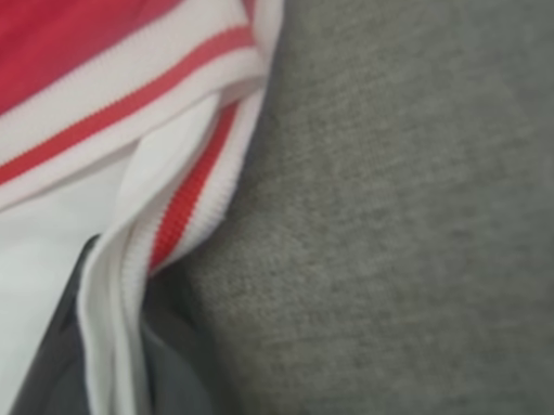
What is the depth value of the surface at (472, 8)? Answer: Estimated at 7.9 centimeters.
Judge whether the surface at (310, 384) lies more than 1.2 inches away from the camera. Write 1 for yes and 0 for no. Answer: 1
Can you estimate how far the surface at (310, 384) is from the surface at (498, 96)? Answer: They're about 4.2 centimeters apart.
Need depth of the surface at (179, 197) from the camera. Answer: 8.0 centimeters from the camera.
